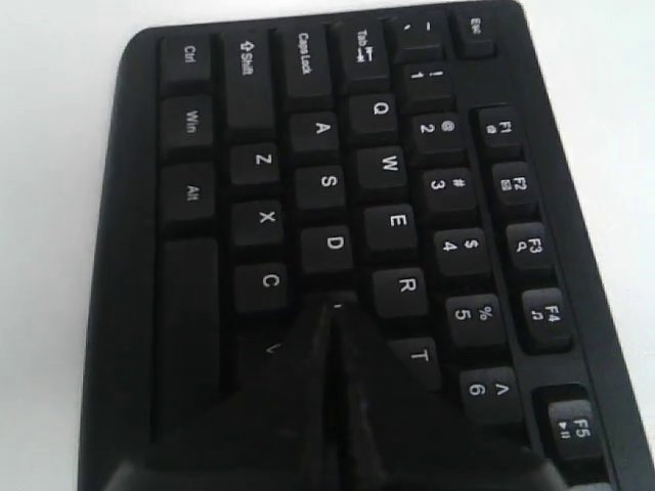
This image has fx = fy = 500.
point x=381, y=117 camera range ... 15.7 centimetres
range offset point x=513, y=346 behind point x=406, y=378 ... 5.4 centimetres
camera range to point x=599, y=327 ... 13.7 centimetres
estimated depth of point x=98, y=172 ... 16.6 centimetres
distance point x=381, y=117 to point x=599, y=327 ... 8.6 centimetres
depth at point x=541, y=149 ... 15.6 centimetres
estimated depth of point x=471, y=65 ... 16.6 centimetres
